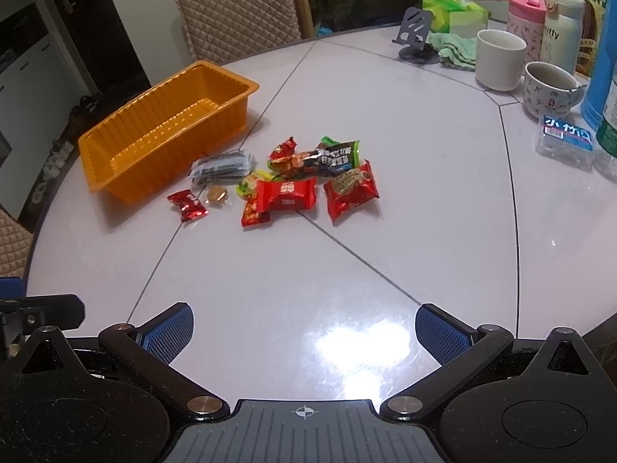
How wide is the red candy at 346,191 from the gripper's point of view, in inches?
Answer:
approx. 1.5 inches
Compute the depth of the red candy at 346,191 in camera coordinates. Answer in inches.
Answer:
approx. 13.7 inches
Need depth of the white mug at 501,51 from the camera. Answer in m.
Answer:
approx. 0.401 meters
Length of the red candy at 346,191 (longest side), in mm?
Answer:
approx. 57 millimeters
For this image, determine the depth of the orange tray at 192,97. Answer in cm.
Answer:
approx. 58.1 centimeters
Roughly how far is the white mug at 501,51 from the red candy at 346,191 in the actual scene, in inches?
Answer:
approx. 13.4 inches
